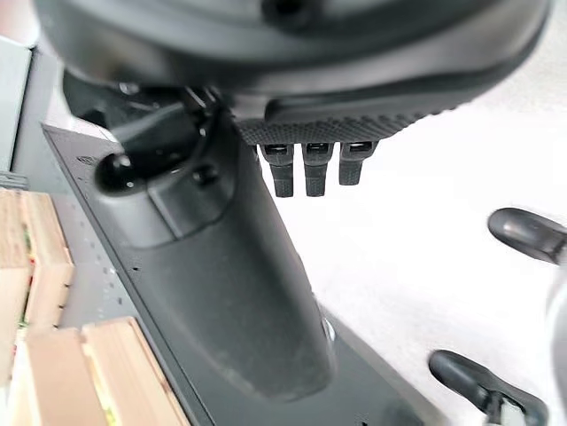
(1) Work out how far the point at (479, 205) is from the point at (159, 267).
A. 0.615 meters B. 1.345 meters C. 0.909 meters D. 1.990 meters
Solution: A.
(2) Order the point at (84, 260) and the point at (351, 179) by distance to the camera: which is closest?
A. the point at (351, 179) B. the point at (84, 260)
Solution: A.
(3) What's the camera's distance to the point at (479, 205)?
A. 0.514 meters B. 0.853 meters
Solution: A.
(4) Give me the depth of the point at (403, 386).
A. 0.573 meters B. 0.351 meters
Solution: A.
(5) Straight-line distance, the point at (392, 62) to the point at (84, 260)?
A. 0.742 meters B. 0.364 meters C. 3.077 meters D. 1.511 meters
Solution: A.
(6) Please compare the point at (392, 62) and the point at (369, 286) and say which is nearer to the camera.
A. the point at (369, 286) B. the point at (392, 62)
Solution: B.
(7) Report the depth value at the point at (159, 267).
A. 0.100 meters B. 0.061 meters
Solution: B.
